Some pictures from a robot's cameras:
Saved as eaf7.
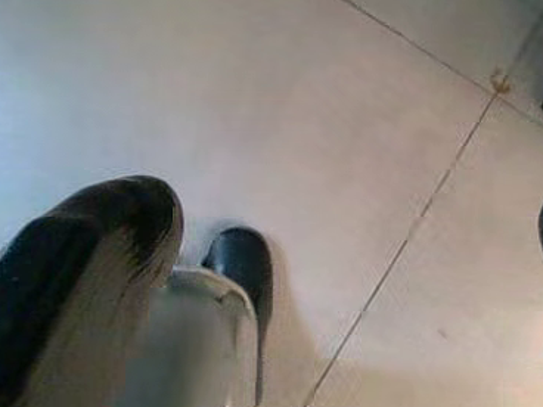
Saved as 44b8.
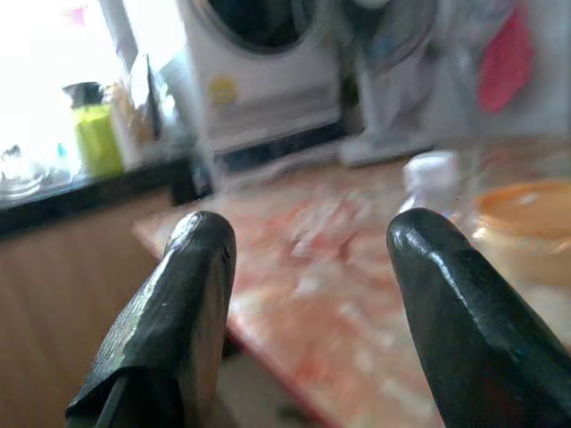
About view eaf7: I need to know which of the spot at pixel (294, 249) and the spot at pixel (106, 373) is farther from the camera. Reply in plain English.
Looking at the spot at pixel (294, 249) and the spot at pixel (106, 373), the one further back is the spot at pixel (294, 249).

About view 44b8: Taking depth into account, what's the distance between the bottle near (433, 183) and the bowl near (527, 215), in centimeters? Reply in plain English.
The real-world distance between the bottle near (433, 183) and the bowl near (527, 215) is approximately 15.8 centimeters.

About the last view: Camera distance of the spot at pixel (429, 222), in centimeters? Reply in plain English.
The depth of the spot at pixel (429, 222) is 9.5 centimeters.

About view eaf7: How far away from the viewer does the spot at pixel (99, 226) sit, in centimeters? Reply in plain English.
The distance between the lens and the spot at pixel (99, 226) is 7.4 centimeters.

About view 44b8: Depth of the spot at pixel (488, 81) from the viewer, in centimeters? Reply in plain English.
From where the picture was taken, the spot at pixel (488, 81) is about 96.4 centimeters away.

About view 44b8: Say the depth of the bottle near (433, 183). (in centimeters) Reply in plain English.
The bottle near (433, 183) sits 23.9 centimeters from the camera.

